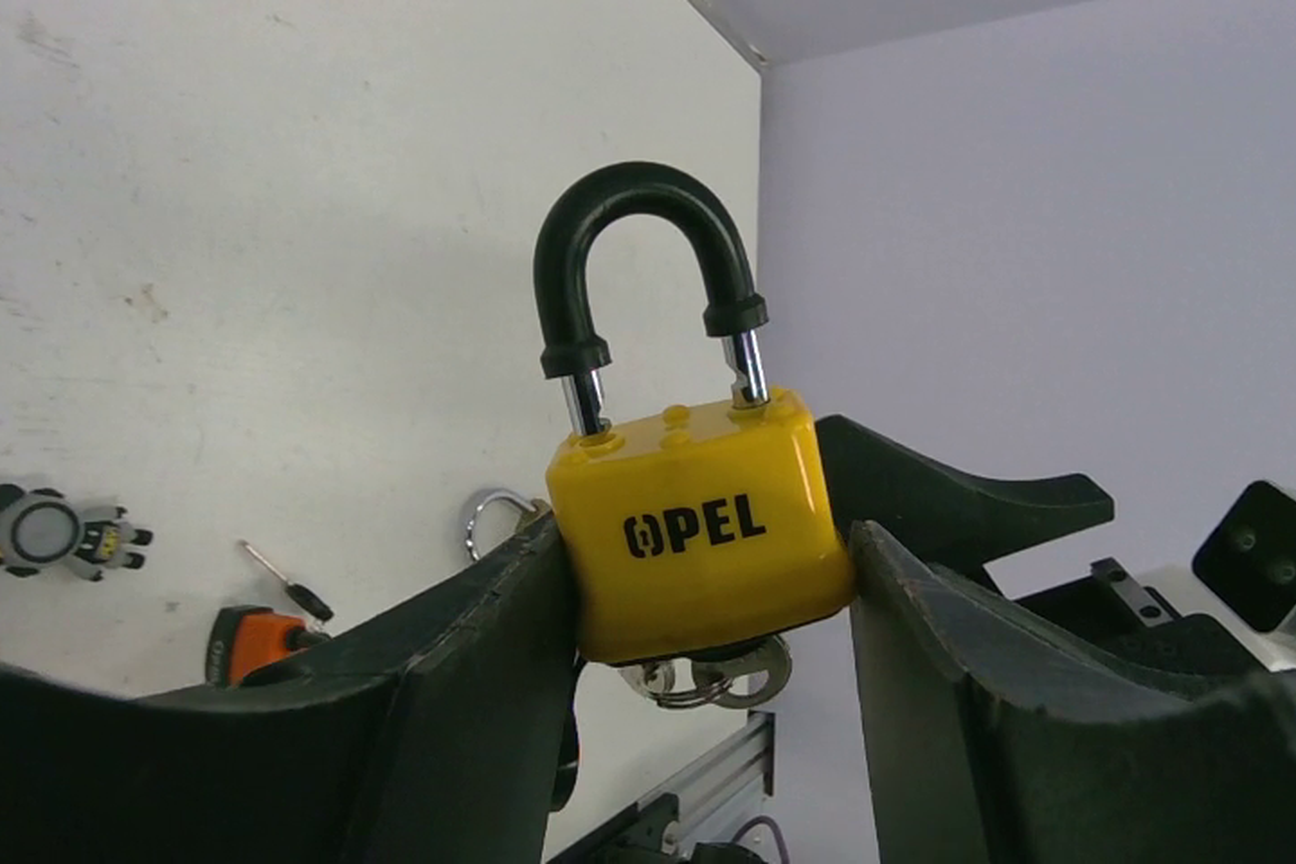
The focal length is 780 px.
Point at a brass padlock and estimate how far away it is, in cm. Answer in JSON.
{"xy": [692, 504], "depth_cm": 12.2}
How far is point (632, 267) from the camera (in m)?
0.63
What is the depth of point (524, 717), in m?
0.11
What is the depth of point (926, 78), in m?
0.82
